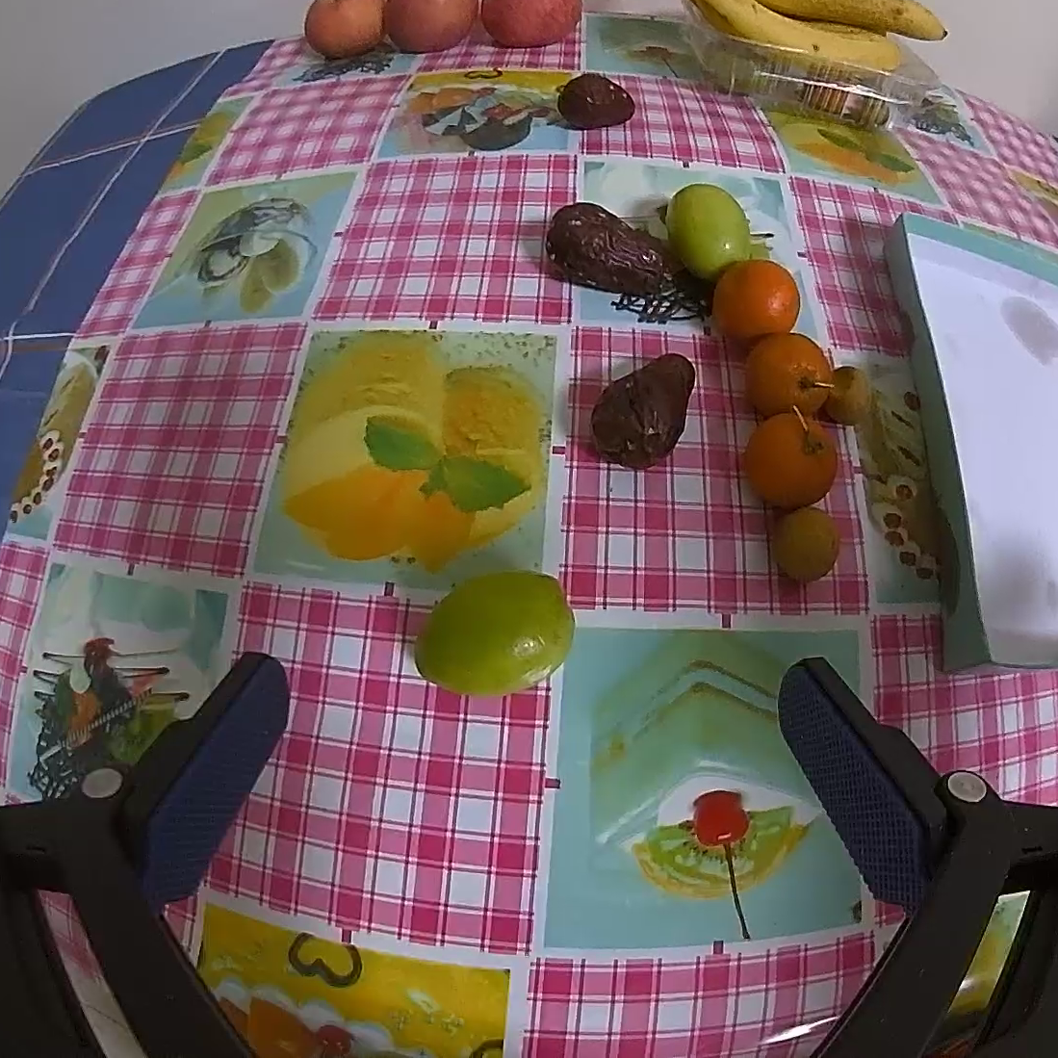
What's the as-the-crow-flies distance from the dark avocado located at (641, 412) to the green fruit located at (495, 632)?
Answer: 8.8 centimeters
Let me know the depth of the green fruit located at (495, 632).
Answer: 16.8 centimeters
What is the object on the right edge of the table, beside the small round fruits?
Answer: It's a shallow open box or lid with a whitish inside and pale green sides.
Estimate the distance from the camera to the dark avocado located at (641, 412).
Answer: 19.9 centimeters
Jaw opening for the dark avocado located at (641, 412)?
Answer: 3.2 centimeters
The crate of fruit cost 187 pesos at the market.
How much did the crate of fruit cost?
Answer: 187 pesos.
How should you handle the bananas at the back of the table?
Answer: Grip them gently so they don't get bruised.
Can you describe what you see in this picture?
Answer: Various fruits, a clear plastic container and a shallow light-coloured box sit on a table with a pink checked, food-printed cover, with my two gripper jaws in the foreground.
